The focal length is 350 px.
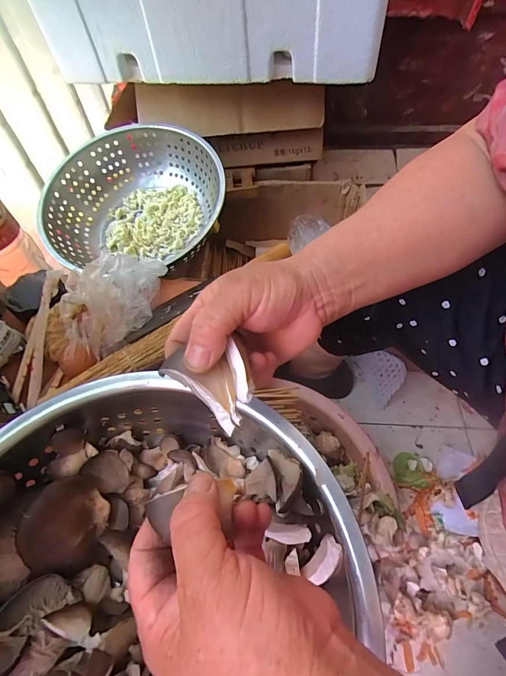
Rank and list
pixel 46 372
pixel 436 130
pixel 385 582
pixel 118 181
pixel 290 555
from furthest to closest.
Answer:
pixel 436 130, pixel 118 181, pixel 46 372, pixel 385 582, pixel 290 555

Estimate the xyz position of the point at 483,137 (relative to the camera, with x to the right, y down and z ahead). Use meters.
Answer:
(0.176, -0.153, 0.265)

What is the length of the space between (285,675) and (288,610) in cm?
2.0

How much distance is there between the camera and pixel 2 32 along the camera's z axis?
600 millimetres

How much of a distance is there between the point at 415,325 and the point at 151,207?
0.560 metres

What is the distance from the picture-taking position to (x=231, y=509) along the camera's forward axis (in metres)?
0.196

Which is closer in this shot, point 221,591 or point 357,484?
point 221,591

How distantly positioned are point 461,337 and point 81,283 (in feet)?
1.446

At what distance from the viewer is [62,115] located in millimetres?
820

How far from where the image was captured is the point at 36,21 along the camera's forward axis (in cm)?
61.8

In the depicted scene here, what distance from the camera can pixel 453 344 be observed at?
0.367 m

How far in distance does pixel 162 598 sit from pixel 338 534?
15.4 cm

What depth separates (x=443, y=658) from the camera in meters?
0.509

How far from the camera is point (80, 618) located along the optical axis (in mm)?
280

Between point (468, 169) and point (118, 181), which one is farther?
point (118, 181)

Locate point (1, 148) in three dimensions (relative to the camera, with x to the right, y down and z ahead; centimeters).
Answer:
(-43.8, -32.9, 60.4)

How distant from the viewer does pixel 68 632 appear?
0.884ft

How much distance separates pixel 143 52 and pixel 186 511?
29.23 inches

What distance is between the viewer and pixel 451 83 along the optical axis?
109.3cm

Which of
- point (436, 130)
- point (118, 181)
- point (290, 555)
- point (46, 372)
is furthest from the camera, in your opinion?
point (436, 130)

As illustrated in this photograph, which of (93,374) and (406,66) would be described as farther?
(406,66)

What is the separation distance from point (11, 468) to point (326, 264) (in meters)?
0.337

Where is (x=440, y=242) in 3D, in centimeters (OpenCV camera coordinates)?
(14.3, -7.3, 26.3)
